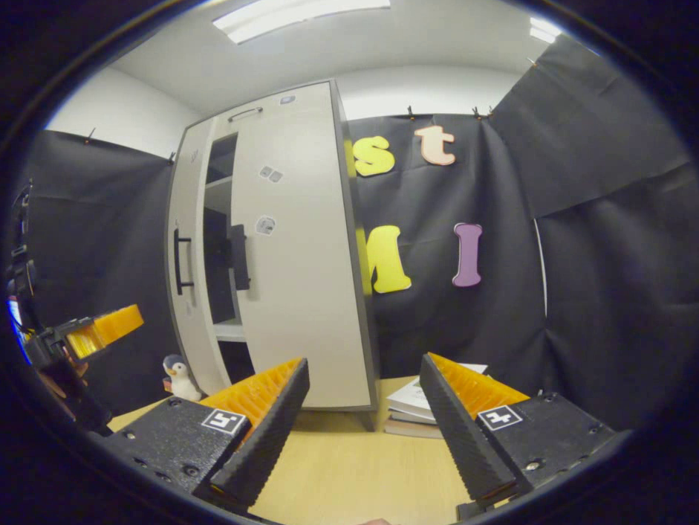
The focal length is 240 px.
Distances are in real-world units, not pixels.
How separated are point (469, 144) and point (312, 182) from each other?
0.873 meters

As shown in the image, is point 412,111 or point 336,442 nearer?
point 336,442

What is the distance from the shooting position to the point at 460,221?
0.883m

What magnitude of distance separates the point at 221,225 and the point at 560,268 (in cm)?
131.2

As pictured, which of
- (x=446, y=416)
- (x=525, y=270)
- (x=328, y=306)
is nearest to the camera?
(x=446, y=416)

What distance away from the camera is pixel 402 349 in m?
0.939

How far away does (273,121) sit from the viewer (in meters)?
0.495

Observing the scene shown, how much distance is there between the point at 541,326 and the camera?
781 millimetres

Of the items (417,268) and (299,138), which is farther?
(417,268)

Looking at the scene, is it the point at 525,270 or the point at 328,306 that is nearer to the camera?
the point at 328,306

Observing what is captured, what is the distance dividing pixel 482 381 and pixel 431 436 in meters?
0.613

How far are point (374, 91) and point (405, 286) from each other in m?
1.247

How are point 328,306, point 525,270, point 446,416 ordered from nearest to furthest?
point 446,416 → point 328,306 → point 525,270

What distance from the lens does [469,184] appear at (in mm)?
868

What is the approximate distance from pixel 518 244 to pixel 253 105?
1127 mm

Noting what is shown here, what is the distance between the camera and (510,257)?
32.75 inches

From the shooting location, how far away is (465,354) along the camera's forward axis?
89.0cm

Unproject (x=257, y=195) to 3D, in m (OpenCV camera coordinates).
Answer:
(-0.206, -0.170, 0.482)

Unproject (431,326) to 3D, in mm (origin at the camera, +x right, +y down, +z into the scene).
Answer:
(344, 305, 917)

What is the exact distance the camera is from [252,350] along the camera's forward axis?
1.575ft

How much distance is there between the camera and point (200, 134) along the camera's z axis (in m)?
0.522

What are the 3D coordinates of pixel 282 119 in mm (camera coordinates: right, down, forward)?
(-175, -418, 492)

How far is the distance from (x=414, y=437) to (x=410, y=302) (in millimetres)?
585
